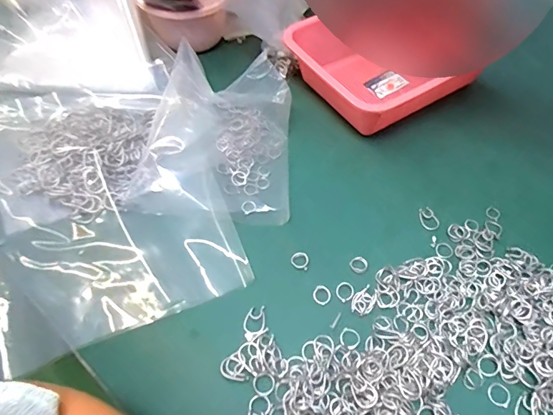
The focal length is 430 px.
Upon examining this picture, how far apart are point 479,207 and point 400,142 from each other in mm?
150

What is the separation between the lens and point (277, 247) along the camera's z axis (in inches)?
20.39

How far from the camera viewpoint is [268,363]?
429 mm

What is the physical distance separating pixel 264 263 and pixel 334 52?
0.398 metres

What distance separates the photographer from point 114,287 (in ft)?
1.636

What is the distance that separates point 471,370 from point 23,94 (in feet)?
2.306

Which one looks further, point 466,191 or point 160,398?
point 466,191

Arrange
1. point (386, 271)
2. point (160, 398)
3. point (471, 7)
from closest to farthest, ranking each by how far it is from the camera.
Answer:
point (160, 398), point (386, 271), point (471, 7)

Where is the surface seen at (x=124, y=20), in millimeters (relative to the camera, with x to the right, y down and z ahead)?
(-214, -266, 662)

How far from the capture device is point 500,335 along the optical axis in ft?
1.431

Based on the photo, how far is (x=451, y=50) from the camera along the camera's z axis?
718 millimetres

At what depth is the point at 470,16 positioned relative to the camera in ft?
2.296

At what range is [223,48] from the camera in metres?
0.774

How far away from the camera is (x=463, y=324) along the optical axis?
44.2 cm

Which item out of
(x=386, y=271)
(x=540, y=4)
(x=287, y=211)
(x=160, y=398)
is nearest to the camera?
(x=160, y=398)

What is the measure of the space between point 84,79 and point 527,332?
0.699 metres

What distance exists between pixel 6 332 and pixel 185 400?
21.6cm

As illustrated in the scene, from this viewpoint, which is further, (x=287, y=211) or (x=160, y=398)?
(x=287, y=211)

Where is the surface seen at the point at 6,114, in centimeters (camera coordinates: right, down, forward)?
(-37.2, -12.5, 64.2)

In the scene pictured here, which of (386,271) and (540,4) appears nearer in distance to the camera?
(386,271)

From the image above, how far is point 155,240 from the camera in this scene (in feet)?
1.716

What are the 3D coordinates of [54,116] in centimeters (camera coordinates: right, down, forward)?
(-31.1, -12.4, 64.6)

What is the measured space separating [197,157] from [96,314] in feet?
0.698
